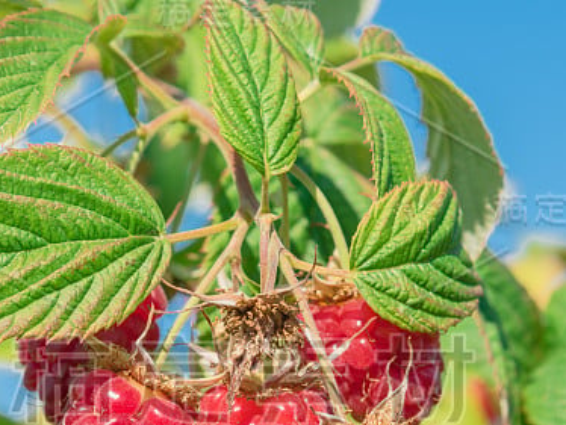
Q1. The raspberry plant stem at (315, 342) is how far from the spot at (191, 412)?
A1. 23 mm

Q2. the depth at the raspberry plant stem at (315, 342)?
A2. 199 mm

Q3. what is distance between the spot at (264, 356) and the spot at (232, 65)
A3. 39 mm

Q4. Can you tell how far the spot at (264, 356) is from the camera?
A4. 200 mm

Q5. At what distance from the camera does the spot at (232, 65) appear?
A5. 206 mm

